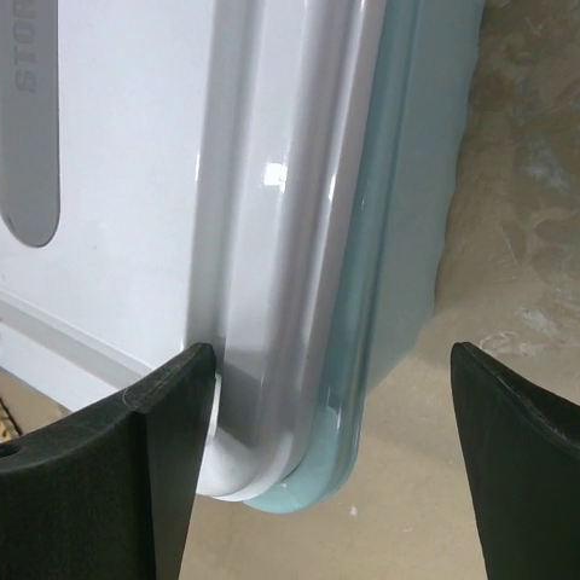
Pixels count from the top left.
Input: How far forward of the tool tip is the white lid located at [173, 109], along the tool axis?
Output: Roughly 4.2 centimetres
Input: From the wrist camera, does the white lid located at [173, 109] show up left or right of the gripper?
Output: Left
